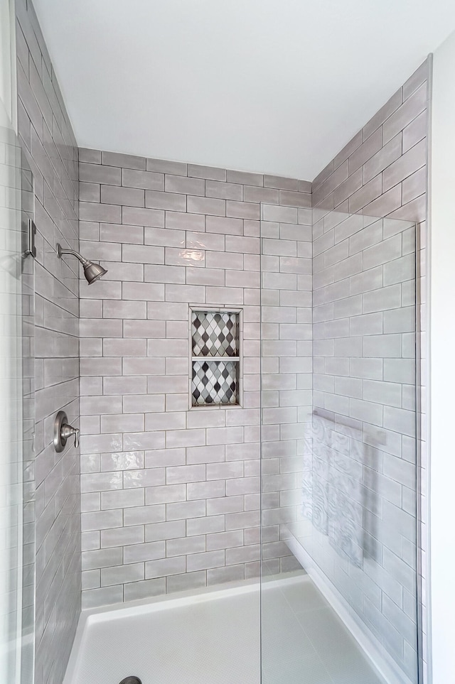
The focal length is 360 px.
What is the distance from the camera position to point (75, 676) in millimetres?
1611

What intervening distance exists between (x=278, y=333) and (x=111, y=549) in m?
1.66

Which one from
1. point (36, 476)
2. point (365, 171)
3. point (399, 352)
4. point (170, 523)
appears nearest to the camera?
point (36, 476)

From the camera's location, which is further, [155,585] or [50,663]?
[155,585]

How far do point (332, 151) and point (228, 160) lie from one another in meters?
0.60

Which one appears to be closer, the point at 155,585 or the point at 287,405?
the point at 287,405

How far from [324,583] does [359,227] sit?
4.43 ft

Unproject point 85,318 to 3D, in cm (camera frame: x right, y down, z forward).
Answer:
(-80, -13, 202)

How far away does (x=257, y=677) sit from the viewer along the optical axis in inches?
64.5

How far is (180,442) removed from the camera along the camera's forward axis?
2.14 m

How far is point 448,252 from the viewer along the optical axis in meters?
1.27

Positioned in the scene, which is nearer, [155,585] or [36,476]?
[36,476]

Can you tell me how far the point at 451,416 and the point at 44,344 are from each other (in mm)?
1475

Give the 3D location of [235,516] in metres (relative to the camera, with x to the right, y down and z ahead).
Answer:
(0.05, 1.09, 2.22)

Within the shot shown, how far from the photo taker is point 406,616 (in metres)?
1.37

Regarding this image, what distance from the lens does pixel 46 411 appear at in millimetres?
1331

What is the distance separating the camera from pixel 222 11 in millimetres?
1169

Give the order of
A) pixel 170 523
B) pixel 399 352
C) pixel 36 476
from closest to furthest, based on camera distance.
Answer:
pixel 36 476 → pixel 399 352 → pixel 170 523

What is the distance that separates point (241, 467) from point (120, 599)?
1.00 meters

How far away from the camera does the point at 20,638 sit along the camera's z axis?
3.03 feet

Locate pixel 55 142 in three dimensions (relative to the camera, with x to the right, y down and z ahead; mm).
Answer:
(-713, -827, 1478)

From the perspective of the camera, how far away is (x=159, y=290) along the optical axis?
6.97ft

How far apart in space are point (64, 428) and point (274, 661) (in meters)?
1.18
